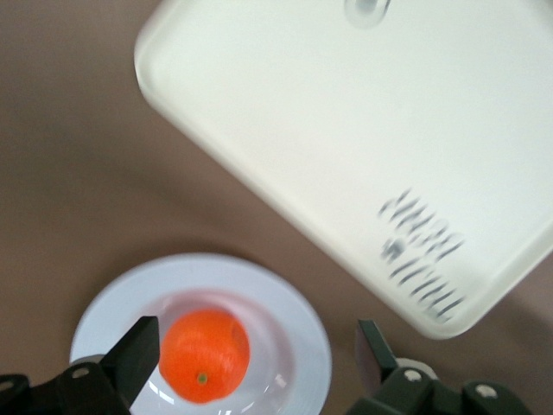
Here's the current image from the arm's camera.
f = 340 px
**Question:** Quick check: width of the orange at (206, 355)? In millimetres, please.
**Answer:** 69 millimetres.

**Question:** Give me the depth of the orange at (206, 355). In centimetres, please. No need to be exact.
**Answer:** 24 centimetres.

